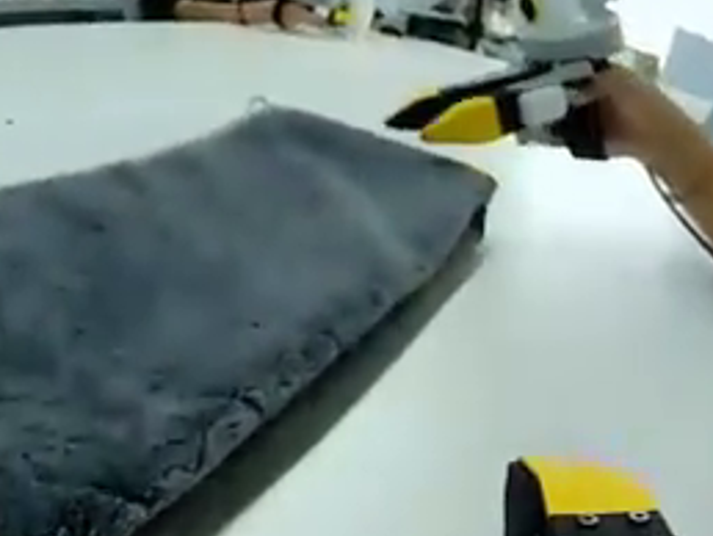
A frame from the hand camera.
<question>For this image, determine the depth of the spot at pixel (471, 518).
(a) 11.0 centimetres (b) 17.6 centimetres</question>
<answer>(b)</answer>
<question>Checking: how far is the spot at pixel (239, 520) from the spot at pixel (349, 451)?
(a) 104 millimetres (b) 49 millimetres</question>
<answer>(b)</answer>
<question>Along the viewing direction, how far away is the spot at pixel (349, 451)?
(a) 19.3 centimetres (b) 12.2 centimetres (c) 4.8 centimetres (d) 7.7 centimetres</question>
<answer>(a)</answer>
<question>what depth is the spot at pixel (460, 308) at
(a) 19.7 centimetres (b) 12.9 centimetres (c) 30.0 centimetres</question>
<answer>(c)</answer>
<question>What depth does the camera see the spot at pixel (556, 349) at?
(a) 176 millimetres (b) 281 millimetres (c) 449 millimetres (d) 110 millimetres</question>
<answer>(b)</answer>
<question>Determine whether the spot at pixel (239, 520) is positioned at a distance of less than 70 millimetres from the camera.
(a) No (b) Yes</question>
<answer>(a)</answer>
